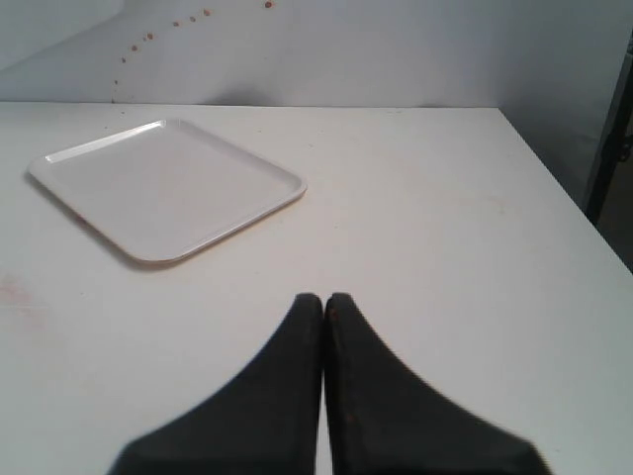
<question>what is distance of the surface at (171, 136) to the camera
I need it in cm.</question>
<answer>Estimated at 62.6 centimeters.</answer>
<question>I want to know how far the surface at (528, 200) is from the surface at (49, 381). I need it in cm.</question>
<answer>They're about 45.7 centimeters apart.</answer>
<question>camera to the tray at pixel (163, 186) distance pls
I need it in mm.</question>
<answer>The tray at pixel (163, 186) sits about 520 millimeters away.</answer>
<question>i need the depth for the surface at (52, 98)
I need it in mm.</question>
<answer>Its depth is about 721 millimeters.</answer>
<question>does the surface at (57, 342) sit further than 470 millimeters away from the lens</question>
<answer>No.</answer>
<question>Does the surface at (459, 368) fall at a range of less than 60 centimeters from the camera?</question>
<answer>Yes.</answer>
